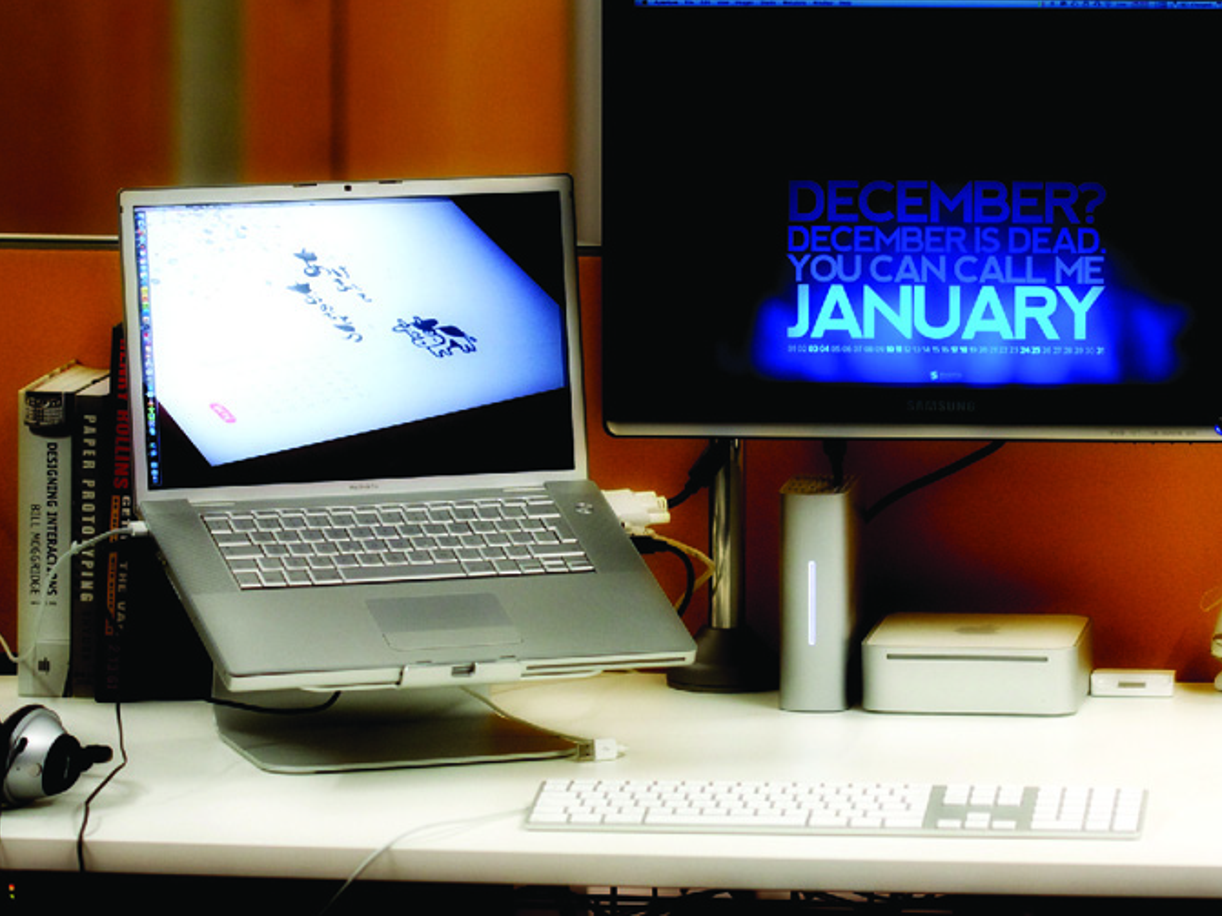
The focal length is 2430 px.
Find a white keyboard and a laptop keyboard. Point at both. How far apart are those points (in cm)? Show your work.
White keyboard: pixel (838, 807), depth: about 159.1 cm
Laptop keyboard: pixel (397, 543), depth: about 183.8 cm
Difference across the image: about 36.5 cm
Depth difference = 183.8 - 159.1 = 24.7 cm
Total distance = sqrt(difference across the image^2 + depth difference^2) = sqrt(36.5^2 + 24.7^2) = 44.1 cm
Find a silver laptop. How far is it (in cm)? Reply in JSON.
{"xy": [377, 434], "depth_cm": 191.2}
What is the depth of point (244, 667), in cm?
166.2
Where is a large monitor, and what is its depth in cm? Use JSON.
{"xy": [947, 206], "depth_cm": 190.0}
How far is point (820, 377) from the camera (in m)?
1.91
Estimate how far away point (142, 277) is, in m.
1.89
